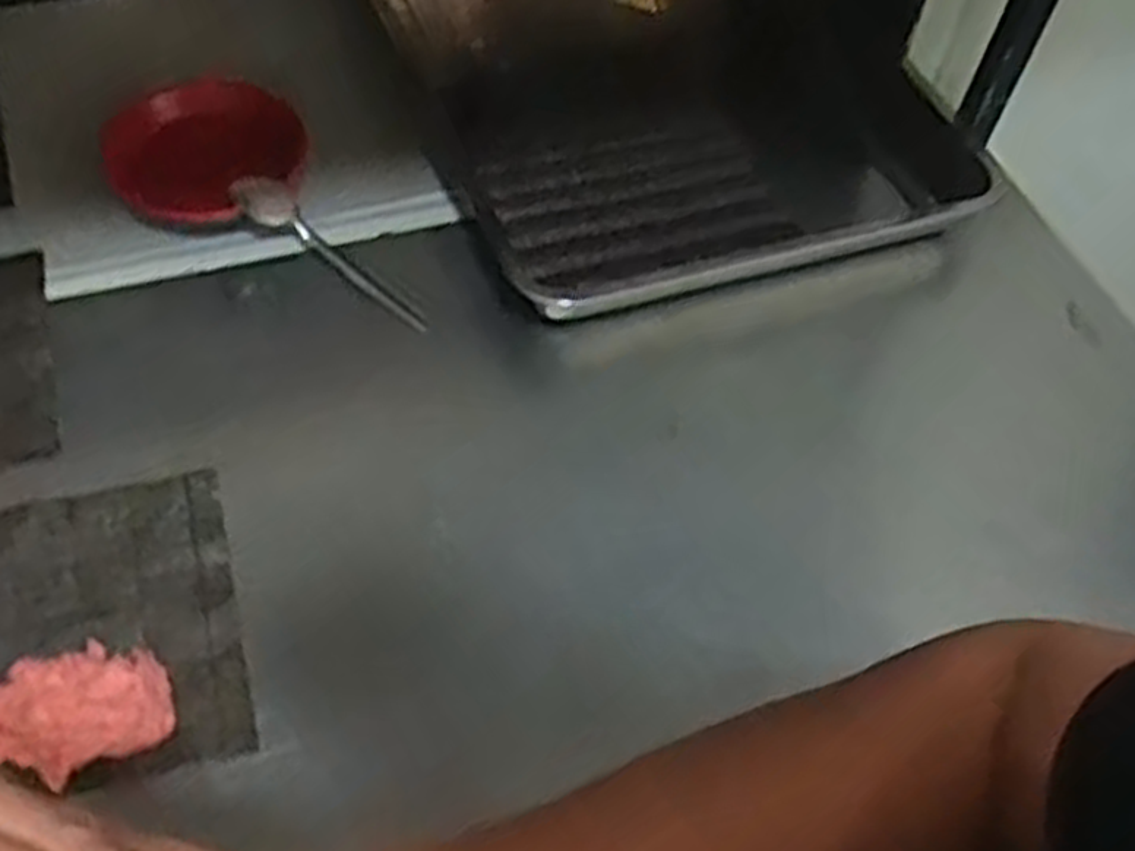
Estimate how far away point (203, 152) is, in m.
0.790
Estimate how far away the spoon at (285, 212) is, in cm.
79.6
